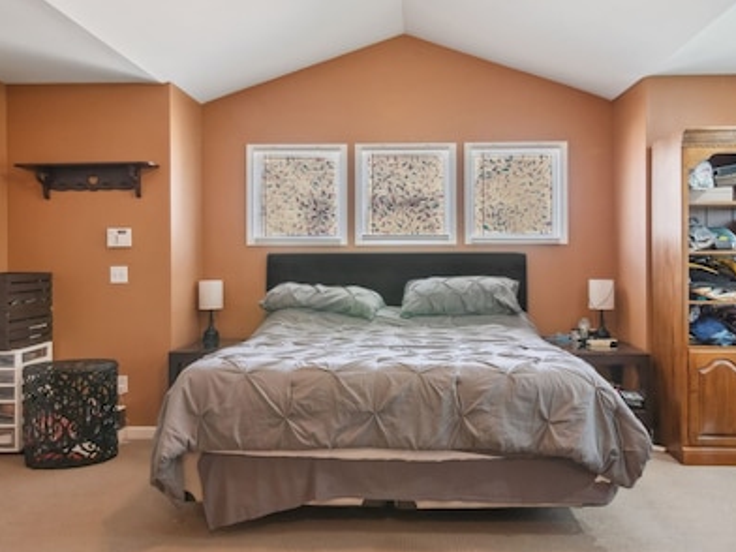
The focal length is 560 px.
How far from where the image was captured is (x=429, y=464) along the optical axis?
245cm

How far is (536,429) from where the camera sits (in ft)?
7.76

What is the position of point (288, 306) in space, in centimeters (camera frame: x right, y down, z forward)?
(-56, 23, 410)

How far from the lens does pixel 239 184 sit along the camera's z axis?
4.57 metres

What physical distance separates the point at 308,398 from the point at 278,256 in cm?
218

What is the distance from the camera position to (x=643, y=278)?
3.73 metres

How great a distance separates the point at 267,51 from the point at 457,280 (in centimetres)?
211

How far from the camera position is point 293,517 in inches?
105

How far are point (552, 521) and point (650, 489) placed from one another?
2.49 feet

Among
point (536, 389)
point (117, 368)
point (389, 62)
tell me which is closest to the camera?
point (536, 389)

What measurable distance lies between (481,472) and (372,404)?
0.56m

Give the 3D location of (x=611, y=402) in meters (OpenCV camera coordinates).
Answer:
(1.07, 0.56, 2.41)

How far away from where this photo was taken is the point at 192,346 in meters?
4.13

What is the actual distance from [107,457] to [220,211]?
1.97 m

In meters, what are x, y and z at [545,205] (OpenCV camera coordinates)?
(1.39, -0.55, 4.33)

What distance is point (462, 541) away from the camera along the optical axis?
7.86 feet

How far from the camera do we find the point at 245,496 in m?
2.49

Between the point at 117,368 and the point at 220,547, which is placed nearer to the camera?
the point at 220,547

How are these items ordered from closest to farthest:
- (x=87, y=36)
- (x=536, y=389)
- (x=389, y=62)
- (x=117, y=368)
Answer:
(x=536, y=389)
(x=87, y=36)
(x=117, y=368)
(x=389, y=62)

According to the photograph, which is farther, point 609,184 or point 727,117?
point 609,184

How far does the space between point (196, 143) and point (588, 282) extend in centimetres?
322

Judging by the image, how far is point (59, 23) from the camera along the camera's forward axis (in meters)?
3.05

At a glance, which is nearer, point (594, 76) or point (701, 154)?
point (701, 154)
